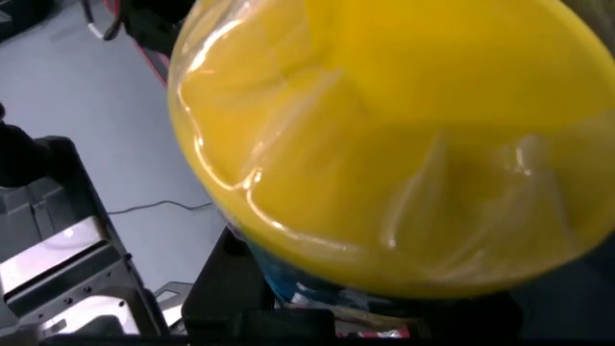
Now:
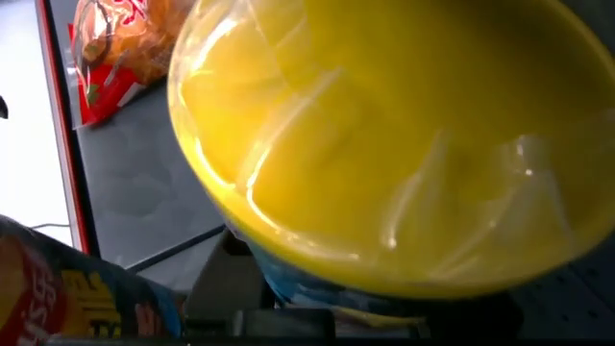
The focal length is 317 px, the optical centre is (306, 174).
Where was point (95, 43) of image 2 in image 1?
out of view
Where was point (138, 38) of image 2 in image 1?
out of view
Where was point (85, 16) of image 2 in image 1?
out of view
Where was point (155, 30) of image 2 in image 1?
out of view
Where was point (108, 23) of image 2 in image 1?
out of view
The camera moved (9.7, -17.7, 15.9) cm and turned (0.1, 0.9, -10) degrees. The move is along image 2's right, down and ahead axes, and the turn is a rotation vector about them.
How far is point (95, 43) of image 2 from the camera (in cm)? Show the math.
Match in image 1: out of view, so can't triangulate
Depth ≈ 28.7 cm
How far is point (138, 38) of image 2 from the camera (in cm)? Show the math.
Match in image 1: out of view, so can't triangulate
Depth ≈ 29.1 cm
